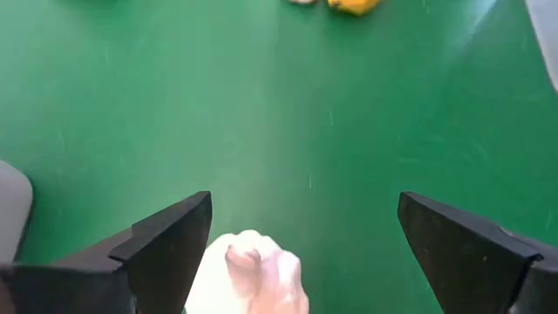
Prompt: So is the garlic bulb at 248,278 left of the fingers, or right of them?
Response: Left

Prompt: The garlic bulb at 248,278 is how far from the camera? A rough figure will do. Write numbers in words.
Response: Eleven centimetres

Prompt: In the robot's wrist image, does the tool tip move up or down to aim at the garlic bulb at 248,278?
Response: Down

